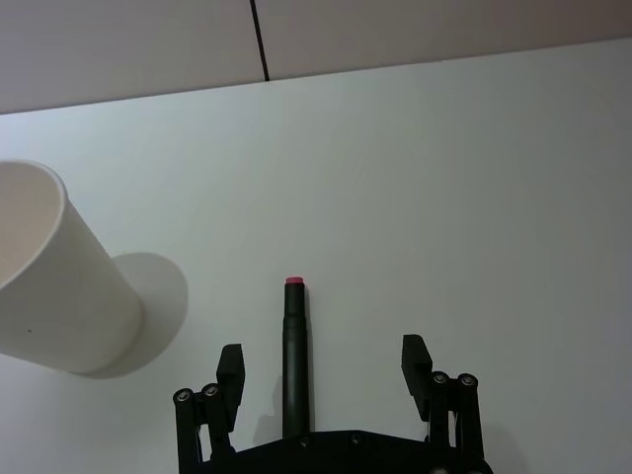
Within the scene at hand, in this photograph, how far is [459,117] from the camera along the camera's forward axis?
1.219 ft

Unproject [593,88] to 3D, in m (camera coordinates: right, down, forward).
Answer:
(0.276, -0.147, 0.379)

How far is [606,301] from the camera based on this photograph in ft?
0.88

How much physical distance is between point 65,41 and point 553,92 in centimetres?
47.7

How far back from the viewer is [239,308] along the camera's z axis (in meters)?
0.28

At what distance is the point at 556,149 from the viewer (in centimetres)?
34.3

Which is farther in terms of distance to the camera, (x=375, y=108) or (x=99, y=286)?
(x=375, y=108)

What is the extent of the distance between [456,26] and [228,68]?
0.775 feet

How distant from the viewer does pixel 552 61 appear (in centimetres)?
40.4

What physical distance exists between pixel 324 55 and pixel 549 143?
23.3cm

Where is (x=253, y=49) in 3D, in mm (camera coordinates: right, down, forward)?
(-62, -190, 392)

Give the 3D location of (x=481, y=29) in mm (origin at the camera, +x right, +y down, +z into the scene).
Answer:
(170, -212, 392)

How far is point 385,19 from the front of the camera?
0.38 m

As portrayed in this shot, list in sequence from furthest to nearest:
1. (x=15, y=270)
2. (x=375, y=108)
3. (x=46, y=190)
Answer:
(x=375, y=108), (x=15, y=270), (x=46, y=190)

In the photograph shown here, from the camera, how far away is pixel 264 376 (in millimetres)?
258

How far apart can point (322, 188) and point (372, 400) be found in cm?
17.5

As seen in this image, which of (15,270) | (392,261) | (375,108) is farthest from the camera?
(375,108)

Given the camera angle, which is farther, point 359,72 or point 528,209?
point 359,72

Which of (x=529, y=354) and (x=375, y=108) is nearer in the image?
(x=529, y=354)

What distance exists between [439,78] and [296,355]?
320mm

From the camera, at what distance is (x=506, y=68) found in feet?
1.32

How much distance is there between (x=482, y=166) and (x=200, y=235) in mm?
248

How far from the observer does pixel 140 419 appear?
250 millimetres
